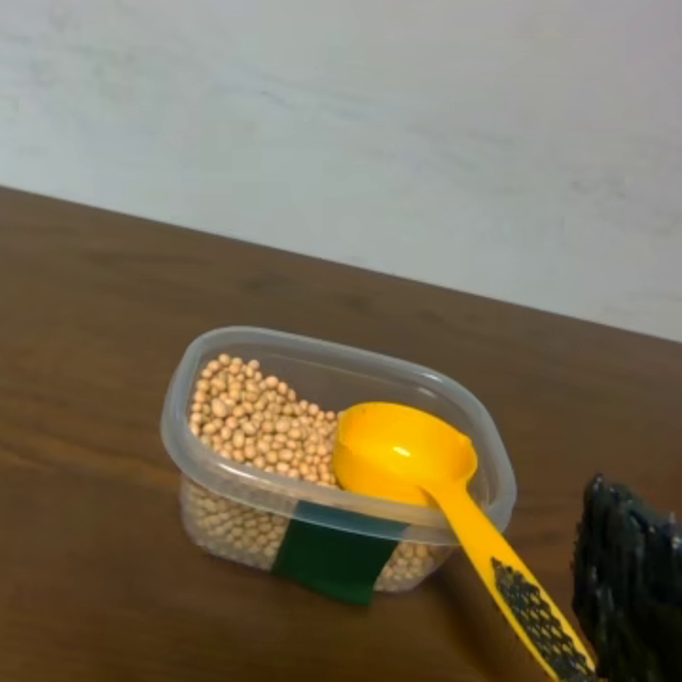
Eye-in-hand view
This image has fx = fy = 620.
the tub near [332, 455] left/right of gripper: Right.
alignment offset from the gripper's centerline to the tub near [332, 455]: Right: 0.036 m; down: 0.106 m.
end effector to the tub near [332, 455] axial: 0.177 m.
